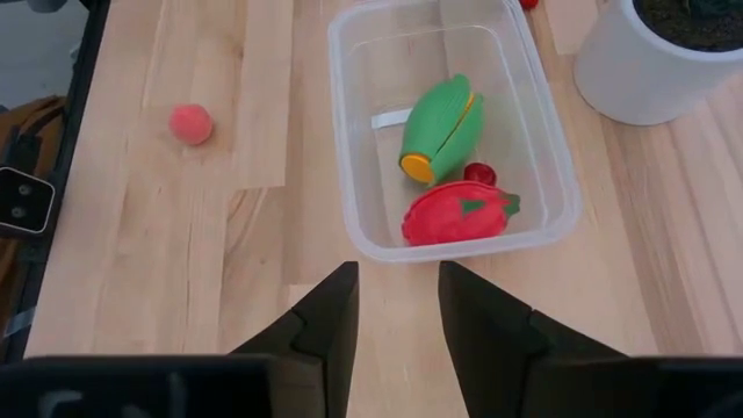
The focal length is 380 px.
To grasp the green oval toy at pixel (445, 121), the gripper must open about 50 millimetres.
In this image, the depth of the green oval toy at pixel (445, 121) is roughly 251 millimetres.
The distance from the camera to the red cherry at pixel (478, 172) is 262 millimetres.
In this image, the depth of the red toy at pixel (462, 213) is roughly 230 millimetres.
